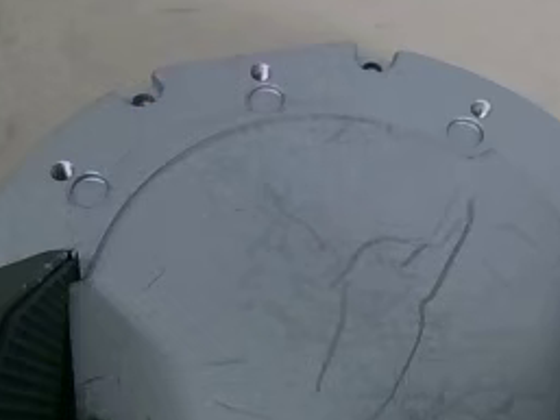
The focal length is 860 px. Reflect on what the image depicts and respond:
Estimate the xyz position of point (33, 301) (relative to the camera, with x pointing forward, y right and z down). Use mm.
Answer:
(82, -24, 9)

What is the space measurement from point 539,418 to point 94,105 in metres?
0.07

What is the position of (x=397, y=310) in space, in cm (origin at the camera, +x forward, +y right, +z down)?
(9.5, 1.3, 1.1)

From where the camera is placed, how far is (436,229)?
10.1cm

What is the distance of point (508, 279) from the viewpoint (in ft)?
0.32

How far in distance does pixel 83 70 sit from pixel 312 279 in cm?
7.3

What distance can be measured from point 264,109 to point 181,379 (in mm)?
39

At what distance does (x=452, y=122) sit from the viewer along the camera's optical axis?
0.11m

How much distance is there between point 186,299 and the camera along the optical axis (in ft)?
0.31

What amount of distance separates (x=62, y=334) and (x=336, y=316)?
1.16 inches

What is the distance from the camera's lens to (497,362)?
0.303 feet

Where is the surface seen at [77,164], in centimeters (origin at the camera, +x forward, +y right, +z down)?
(10.7, -2.6, -0.6)

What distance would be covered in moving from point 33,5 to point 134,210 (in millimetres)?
71

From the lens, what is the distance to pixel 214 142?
0.11 metres

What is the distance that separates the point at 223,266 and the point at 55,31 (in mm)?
76

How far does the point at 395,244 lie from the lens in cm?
10.0

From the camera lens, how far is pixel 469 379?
91mm

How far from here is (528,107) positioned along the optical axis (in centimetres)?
11.6
